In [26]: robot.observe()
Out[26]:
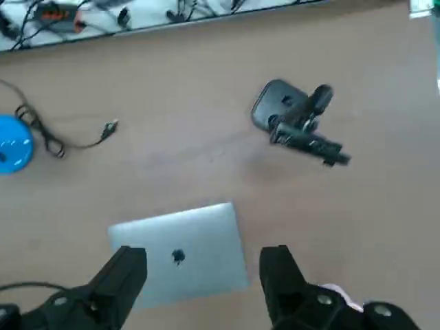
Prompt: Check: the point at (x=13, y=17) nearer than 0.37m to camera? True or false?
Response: False

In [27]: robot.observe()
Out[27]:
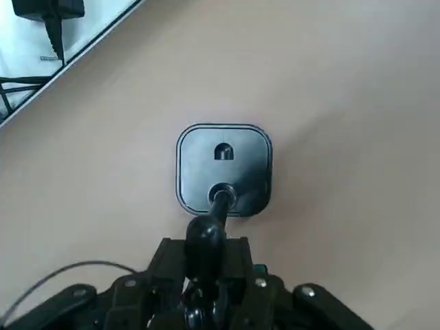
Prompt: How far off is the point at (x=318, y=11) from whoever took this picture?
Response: The depth is 0.347m.

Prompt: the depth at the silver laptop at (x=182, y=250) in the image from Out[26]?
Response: Estimated at 0.633m.

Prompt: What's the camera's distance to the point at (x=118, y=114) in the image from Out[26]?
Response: Approximately 0.630m.

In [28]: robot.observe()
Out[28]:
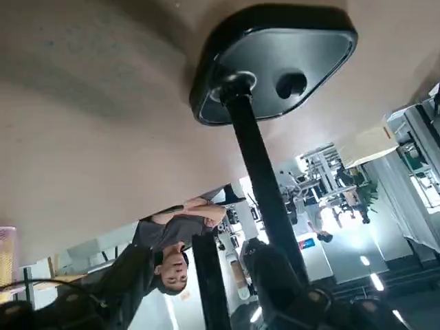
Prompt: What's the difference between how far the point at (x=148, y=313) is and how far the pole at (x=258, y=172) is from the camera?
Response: 3.941m, approximately.

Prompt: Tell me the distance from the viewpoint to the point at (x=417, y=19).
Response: The depth is 0.234m.

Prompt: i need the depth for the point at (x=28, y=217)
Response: 0.402m or so.

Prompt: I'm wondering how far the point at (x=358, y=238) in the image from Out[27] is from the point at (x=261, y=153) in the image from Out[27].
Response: It comes to 0.182m.

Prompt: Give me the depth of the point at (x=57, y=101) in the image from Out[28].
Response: The camera is 0.186m from the point at (x=57, y=101) in the image from Out[28].

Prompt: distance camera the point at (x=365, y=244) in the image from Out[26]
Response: That's 0.651m.

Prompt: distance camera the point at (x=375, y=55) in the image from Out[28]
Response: I'd say 0.271m.

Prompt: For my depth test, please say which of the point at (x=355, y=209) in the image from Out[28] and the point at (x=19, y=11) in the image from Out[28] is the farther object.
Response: Probably the point at (x=355, y=209) in the image from Out[28].

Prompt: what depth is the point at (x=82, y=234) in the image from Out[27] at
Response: 0.376m.

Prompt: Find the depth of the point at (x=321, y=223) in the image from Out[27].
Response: The point at (x=321, y=223) in the image from Out[27] sits about 0.368m away.

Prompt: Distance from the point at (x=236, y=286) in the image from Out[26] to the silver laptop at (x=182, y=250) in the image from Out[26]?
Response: That's roughly 0.157m.

